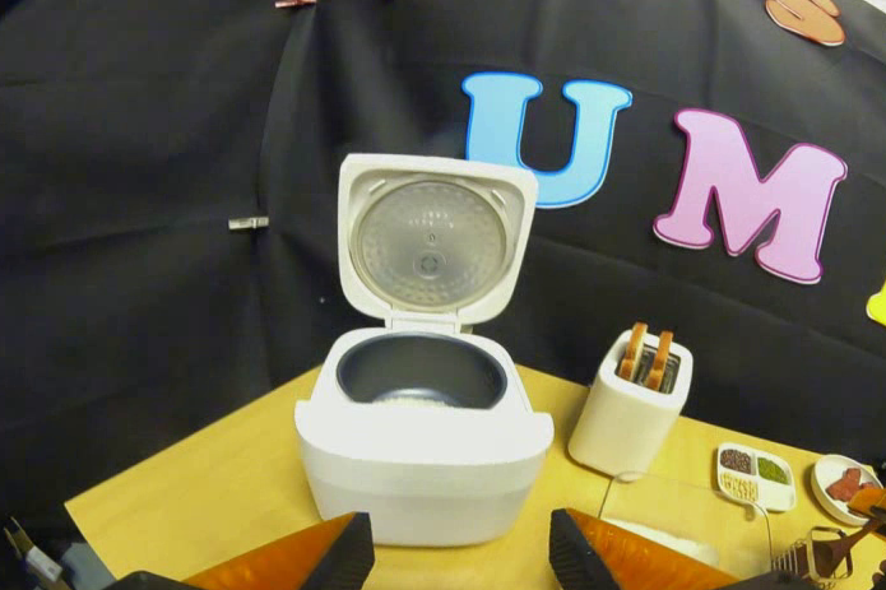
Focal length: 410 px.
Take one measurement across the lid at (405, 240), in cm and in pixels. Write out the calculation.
Real size ~ 23.9 cm
Edge pixels: (338, 236), (524, 247)
Size in pixels = sqrt((524 - 338)**2 + (247 - 236)**2) = 186 px
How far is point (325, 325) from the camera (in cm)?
101.0
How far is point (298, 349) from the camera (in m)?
1.015
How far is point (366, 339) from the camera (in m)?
0.517
